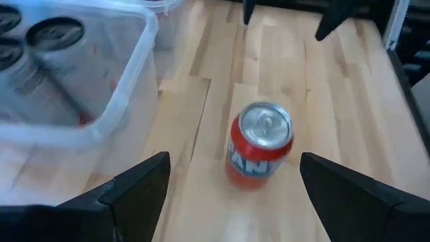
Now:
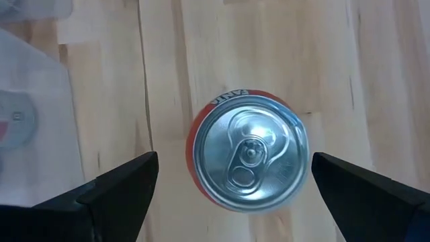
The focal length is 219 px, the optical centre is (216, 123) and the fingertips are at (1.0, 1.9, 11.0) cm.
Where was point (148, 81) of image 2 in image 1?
[202, 118]
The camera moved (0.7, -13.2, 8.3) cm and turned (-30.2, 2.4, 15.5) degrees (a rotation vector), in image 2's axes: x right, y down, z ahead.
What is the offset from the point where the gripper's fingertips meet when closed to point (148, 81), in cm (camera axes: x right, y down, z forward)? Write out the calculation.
In image 1: (202, 118)
Lens distortion: small
With the camera's turn undone = (202, 118) rotated by (30.2, -2.4, -15.5) degrees = (171, -3)
Parallax in y = -3 - 81 = -84 px
Pixels from centre = -3 - 123 = -126 px
Depth = (focal length × move down - pixels from centre × move ahead) / parallax = (219 × (-13.2) - (-126) × 8.3) / (-84) = (-2890.8 - (-1045.8)) / (-84) = -1845 / (-84) = 22.0 cm
Right of the camera = (x - centre x) × depth / focal length = (148 - 216) × 22.0 / 219 = -6.8 cm
Down from the camera = (y - centre y) × depth / focal length = (81 - 123) × 22.0 / 219 = -4.2 cm
Offset = (right, down, depth) - fingertips = (-6.8, -4.2, 22.0) - (1.0, 1.9, 11.0) = (-7.8, -6.1, 11.0) cm
Between the fingers? no
